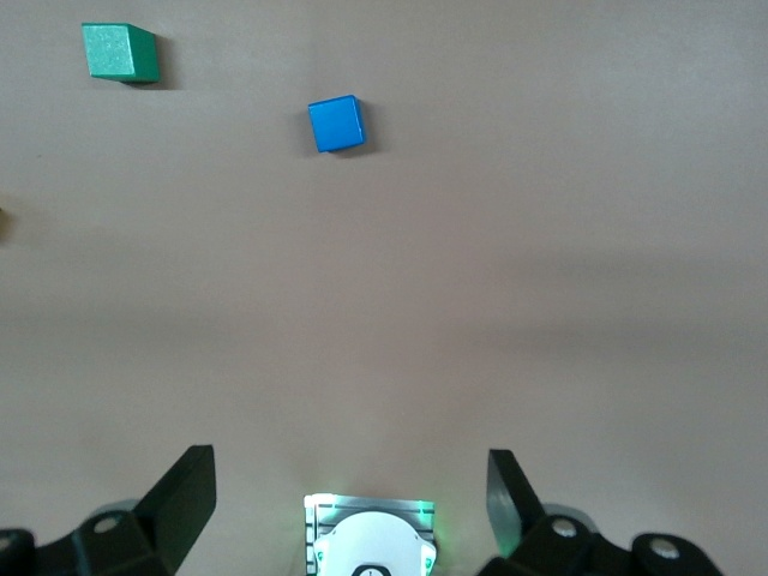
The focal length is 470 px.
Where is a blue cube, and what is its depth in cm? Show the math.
Position in the image: (337, 119)
Edge pixels: (332, 99), (343, 147)
Apparent size = √((343 - 332)² + (147 - 99)²) = 49 px
Actual size ≈ 4.8 cm
Distance from the camera = focal length · actual size / apparent size = 470 · 4.8 / 49 = 46.0 cm
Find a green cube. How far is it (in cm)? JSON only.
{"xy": [121, 53], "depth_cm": 46.5}
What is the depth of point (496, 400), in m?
0.633
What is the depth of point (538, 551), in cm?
9.7
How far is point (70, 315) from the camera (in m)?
0.620
